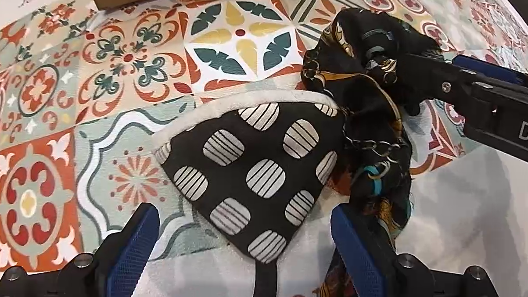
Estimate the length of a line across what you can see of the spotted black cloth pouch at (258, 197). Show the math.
Real span ≈ 7.2 cm
Edges: (213, 225), (340, 148)
Span in pixels = √((340 − 213)² + (225 − 148)²) = 149 px
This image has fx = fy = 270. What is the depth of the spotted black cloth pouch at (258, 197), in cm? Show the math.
Distance = focal length × real span / span in pixels = 270 × 7.2 / 149 = 13.0 cm
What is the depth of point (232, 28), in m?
0.205
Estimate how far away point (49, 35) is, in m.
0.209
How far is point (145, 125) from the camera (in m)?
0.169
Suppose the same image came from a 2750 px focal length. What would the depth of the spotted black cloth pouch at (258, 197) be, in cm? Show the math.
Distance = focal length × real span / span in pixels = 2750 × 7.2 / 149 = 132.9 cm
